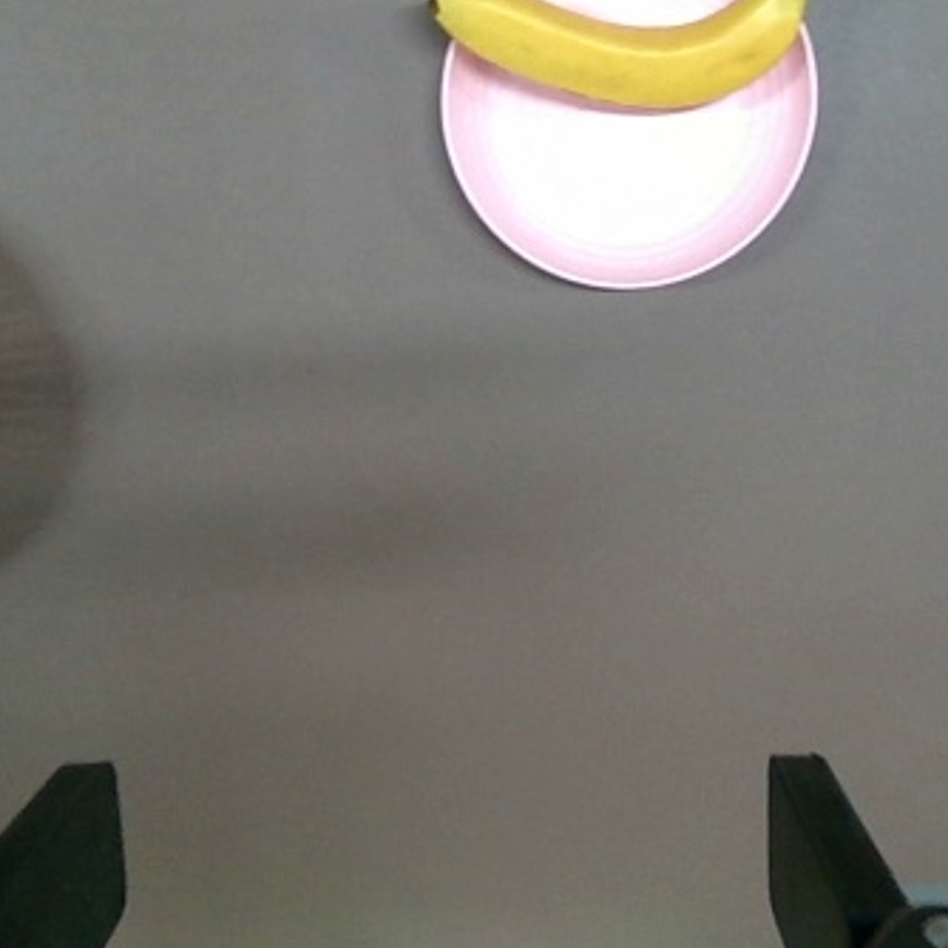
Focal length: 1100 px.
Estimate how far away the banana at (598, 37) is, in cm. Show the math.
Real size ≈ 16.5 cm
Edge pixels: (477, 56), (805, 6)
Apparent size = √((805 − 477)² + (56 − 6)²) = 332 px
Distance from the camera = focal length × real size ÷ apparent size = 1100 × 16.5 ÷ 332 = 54.7 cm
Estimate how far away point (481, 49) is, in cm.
55.2
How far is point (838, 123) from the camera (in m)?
0.60
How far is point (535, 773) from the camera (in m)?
0.67
